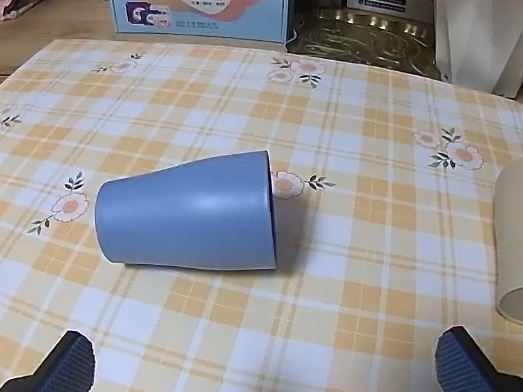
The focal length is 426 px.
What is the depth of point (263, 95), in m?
0.418
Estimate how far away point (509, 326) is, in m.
0.243
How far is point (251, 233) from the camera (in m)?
0.229
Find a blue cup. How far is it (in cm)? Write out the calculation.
Position in the image: (190, 209)
Opposite edges: (182, 164), (186, 268)
Span in the image = √((186 - 182)² + (268 - 164)²) = 104 px
True span ≈ 6.2 cm
Depth = focal length × true span / span in the image = 426 × 6.2 / 104 = 25.4 cm
